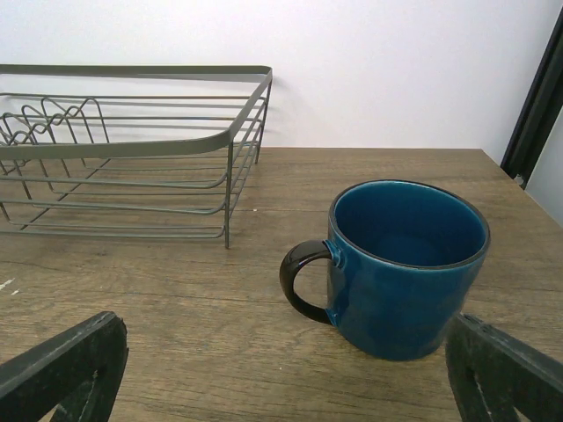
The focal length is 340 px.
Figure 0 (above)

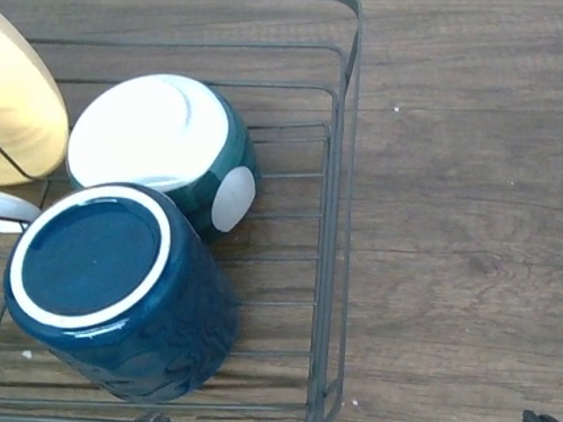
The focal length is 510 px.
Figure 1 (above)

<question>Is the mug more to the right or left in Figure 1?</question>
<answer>left</answer>
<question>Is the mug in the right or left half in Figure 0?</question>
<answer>right</answer>
